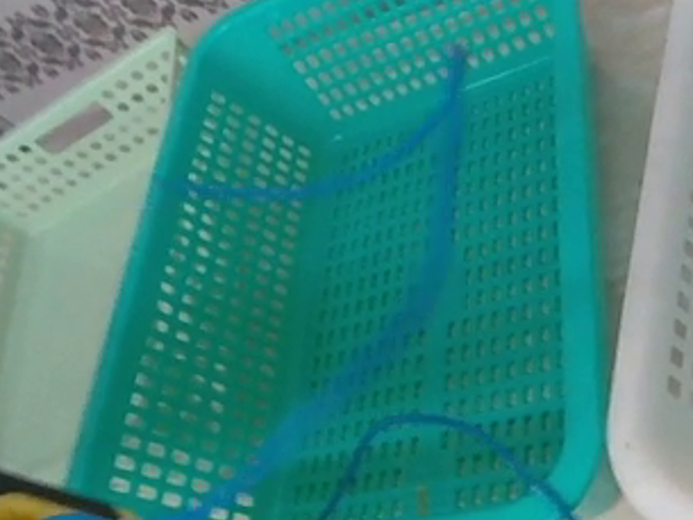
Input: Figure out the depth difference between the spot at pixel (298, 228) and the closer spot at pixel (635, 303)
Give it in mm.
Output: 282 mm farther.
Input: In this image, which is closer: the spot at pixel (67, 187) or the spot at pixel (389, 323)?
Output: Should be the spot at pixel (389, 323).
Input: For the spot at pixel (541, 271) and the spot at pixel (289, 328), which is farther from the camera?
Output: Probably the spot at pixel (289, 328).
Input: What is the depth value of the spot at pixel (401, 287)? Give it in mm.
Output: The spot at pixel (401, 287) sits about 508 mm away.
